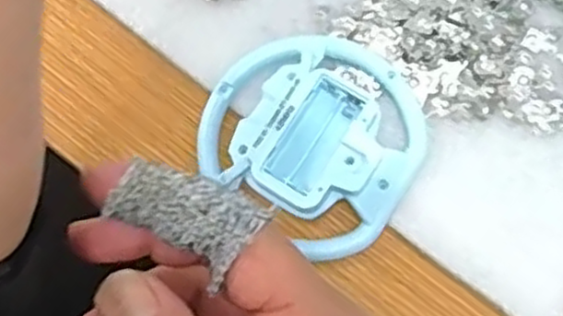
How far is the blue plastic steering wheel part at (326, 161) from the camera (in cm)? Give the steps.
Edges: (223, 75), (395, 211)
Actual span ~ 10.0 cm
Span in the image = sqrt((395 - 223)**2 + (211 - 75)**2) = 219 px
Focal length ~ 730 px
Distance from the camera = focal length * actual span / span in the image = 730 * 10.0 / 219 = 33.3 cm
